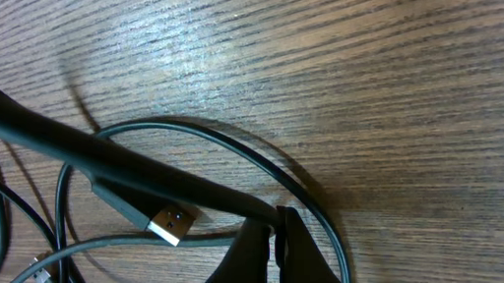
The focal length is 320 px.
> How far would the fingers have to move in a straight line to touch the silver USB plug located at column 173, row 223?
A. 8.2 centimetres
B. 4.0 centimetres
B. 4.0 centimetres
